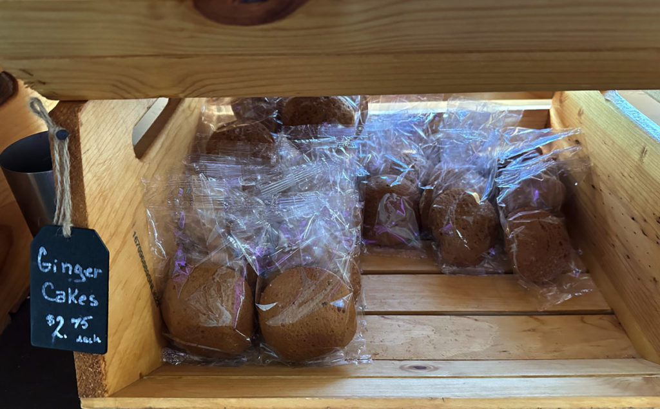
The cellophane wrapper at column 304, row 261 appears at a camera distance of six hundred one millimetres.
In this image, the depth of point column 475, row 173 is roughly seven hundred fifty-six millimetres.
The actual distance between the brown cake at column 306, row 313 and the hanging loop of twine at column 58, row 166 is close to two hundred twenty-three millimetres.
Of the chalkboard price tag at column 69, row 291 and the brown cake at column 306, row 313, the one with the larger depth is the brown cake.
